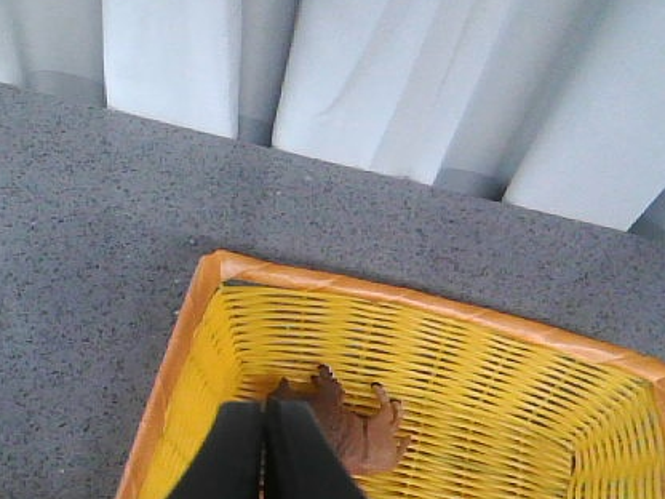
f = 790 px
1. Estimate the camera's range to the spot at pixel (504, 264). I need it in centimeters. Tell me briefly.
Measured from the camera, the spot at pixel (504, 264) is 57.8 cm away.
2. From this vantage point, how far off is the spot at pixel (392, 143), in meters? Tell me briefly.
The spot at pixel (392, 143) has a depth from the camera of 0.575 m.
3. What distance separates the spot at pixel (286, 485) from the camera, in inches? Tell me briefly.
The spot at pixel (286, 485) has a depth from the camera of 3.4 in.
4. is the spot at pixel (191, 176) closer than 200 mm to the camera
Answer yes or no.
No
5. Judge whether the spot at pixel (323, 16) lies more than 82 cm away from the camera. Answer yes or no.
No
